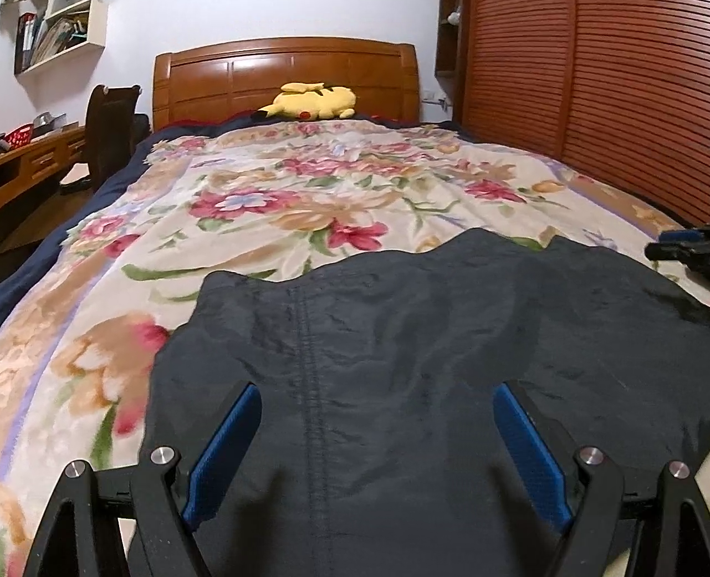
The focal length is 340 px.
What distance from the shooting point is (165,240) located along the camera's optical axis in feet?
1.48

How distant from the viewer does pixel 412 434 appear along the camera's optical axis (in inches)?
6.65

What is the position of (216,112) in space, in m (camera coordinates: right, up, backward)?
(-0.704, 0.877, -1.459)

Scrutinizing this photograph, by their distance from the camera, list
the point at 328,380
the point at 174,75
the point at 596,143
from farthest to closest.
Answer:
the point at 174,75 > the point at 596,143 > the point at 328,380

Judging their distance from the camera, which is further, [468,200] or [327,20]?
[327,20]

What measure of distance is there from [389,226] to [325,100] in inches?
48.72

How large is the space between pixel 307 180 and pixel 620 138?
3.143ft

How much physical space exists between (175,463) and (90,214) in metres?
0.84

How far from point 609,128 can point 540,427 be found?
3.873ft

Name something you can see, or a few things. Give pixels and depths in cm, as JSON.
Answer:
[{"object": "floral bedspread", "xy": [274, 214], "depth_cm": 53.9}, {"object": "yellow plush toy", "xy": [310, 100], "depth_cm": 142.5}, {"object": "large dark grey garment", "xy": [413, 369], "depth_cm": 21.3}, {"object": "dark chair", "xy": [107, 130], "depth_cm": 87.6}, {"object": "slatted wooden wardrobe", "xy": [607, 64], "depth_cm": 70.2}, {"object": "wooden headboard", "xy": [286, 73], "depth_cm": 149.4}]

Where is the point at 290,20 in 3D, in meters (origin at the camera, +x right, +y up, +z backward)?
(-0.374, 1.443, -1.410)

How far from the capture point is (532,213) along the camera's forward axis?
1.940ft

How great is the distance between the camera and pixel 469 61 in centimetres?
139.3

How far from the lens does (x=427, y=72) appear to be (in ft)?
5.77

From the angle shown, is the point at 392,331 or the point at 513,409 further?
the point at 392,331

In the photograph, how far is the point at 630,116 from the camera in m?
0.69

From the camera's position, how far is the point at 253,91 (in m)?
1.48

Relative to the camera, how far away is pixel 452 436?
0.17 meters
